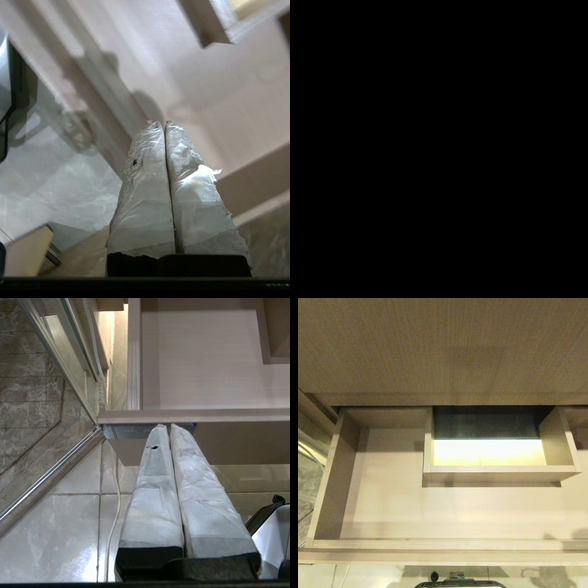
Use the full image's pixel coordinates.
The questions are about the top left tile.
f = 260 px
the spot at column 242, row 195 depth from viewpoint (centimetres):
47
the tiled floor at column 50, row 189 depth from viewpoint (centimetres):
83
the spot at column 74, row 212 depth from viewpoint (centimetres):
86
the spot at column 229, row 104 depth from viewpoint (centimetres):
48
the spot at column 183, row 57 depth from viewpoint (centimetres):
45
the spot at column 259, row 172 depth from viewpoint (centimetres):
49
